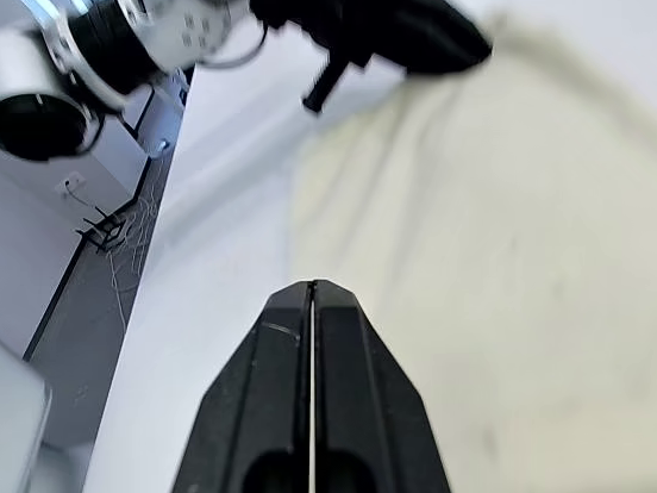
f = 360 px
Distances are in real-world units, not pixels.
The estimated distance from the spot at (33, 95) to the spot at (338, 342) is 309 mm.
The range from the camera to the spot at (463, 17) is 228 mm.
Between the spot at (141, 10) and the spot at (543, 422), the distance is 332 mm.
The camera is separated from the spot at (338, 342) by 66 mm.
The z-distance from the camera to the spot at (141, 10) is 259 mm.
